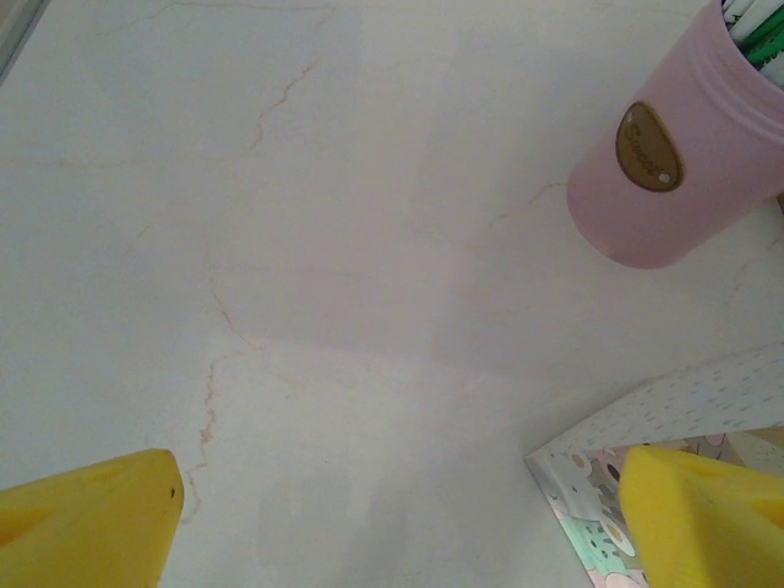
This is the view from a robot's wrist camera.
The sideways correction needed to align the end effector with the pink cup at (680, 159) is 15.5 cm right.
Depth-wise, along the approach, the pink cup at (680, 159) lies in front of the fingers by 20.0 cm.
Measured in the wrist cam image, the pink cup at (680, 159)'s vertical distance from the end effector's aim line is 2.5 cm up.
